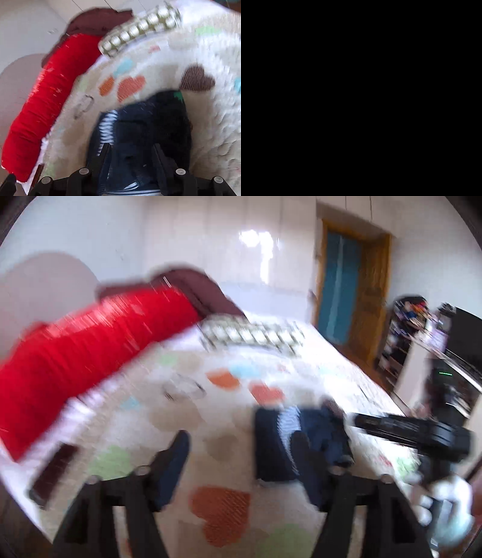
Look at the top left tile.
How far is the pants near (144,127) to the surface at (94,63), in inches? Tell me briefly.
The distance separating the pants near (144,127) and the surface at (94,63) is roughly 28.0 inches.
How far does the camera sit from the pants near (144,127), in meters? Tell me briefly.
From where the picture was taken, the pants near (144,127) is about 0.158 meters away.
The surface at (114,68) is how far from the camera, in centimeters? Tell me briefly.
Relative to the camera, the surface at (114,68) sits at a depth of 48.9 centimeters.
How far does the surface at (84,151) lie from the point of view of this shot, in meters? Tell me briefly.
Looking through the camera, the surface at (84,151) is about 0.292 meters away.
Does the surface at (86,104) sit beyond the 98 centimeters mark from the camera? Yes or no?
No
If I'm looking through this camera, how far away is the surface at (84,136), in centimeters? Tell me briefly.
The distance from the camera to the surface at (84,136) is 33.3 centimeters.
